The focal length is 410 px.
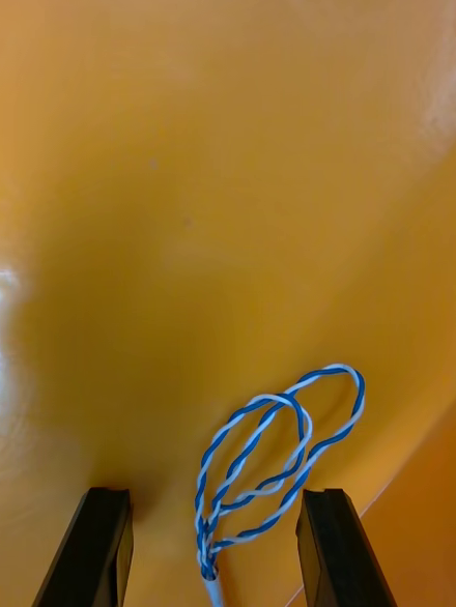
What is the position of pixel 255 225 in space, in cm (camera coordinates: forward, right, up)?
(7.9, 0.5, 1.5)

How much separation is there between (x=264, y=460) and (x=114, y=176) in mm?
78

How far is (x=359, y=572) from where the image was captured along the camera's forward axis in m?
0.08

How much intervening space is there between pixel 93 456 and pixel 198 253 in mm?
55

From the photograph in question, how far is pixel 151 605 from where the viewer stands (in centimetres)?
12.4

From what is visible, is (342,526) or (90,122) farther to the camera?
(342,526)

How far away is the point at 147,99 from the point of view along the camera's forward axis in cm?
6.6

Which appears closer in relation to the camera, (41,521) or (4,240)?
(4,240)

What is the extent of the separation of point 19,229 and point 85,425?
0.05 m

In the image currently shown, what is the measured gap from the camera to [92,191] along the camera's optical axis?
0.07 meters

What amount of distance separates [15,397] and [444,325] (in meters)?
0.10

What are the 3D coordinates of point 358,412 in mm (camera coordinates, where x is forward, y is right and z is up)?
(103, 33, -27)

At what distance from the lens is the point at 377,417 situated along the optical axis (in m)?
0.11

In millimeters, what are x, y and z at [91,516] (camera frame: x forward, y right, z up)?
(89, -30, -47)

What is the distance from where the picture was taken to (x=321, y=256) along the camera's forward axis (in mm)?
84

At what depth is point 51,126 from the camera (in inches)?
2.58

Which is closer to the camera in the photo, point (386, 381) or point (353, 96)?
point (353, 96)

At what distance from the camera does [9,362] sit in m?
0.08

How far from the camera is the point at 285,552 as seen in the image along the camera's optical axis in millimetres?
125

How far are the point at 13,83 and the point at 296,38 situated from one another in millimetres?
46
